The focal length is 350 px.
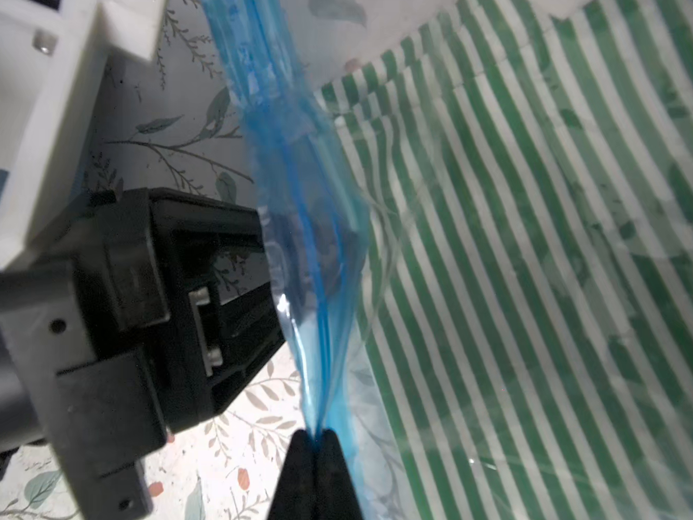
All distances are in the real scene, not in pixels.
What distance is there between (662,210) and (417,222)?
85 mm

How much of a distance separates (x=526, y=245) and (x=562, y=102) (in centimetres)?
5.4

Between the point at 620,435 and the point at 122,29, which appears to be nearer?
the point at 122,29

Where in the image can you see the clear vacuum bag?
(644,485)

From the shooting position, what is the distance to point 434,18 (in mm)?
157

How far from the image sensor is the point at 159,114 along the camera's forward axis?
7.03 inches

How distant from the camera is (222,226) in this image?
5.14 inches

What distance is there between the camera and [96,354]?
90mm

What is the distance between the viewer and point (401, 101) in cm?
15.6

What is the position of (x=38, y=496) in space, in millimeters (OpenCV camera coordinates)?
(-168, 120, 180)

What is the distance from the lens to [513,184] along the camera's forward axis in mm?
141

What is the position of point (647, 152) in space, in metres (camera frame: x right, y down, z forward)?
(0.109, -0.037, 0.135)

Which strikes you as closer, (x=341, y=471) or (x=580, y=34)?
(x=341, y=471)

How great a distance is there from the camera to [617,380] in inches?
5.26

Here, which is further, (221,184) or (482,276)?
(221,184)

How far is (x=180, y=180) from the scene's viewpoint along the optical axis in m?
0.17

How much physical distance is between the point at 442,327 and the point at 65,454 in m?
0.13

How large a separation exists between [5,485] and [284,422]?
0.559 feet

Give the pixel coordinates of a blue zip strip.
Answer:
(267, 54)
